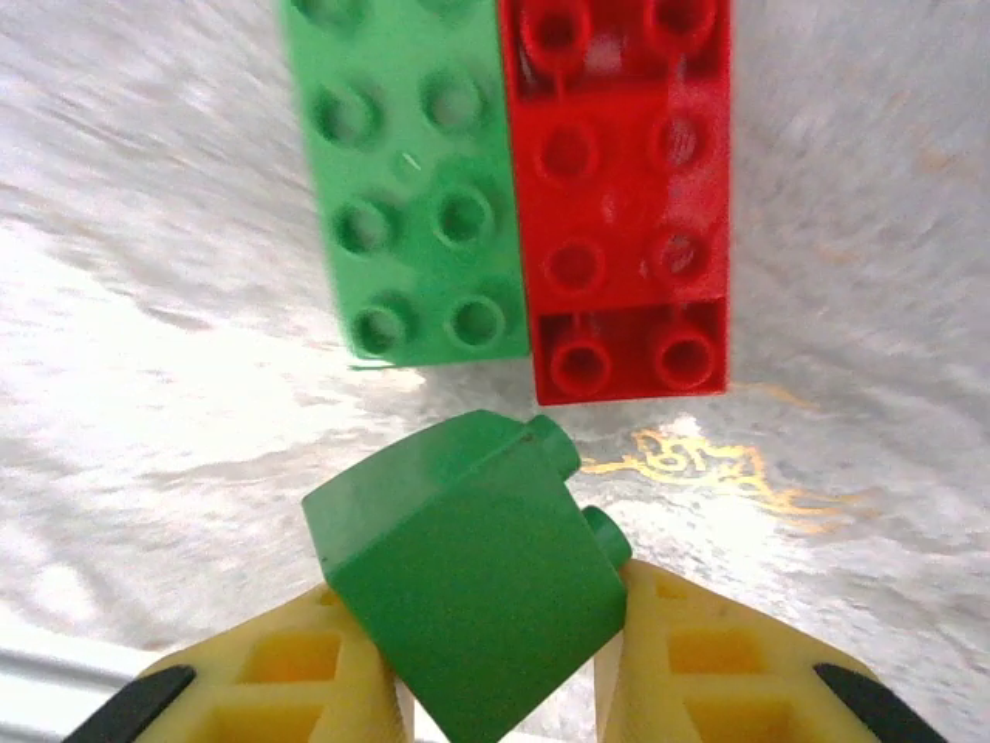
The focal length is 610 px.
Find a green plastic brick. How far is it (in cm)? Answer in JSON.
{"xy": [458, 548], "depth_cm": 7.3}
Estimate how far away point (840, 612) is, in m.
0.133
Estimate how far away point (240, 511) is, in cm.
13.9
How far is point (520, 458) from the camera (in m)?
0.076
